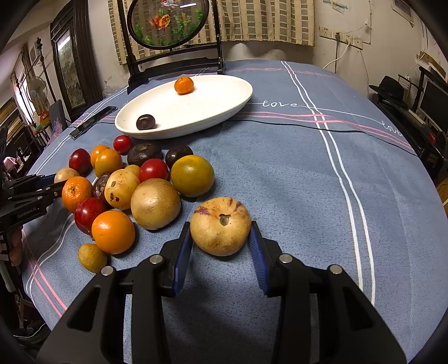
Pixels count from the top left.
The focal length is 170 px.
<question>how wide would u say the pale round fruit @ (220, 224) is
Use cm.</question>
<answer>3.8 centimetres or so.</answer>
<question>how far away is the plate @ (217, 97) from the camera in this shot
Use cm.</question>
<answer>Roughly 30.8 centimetres from the viewpoint.</answer>
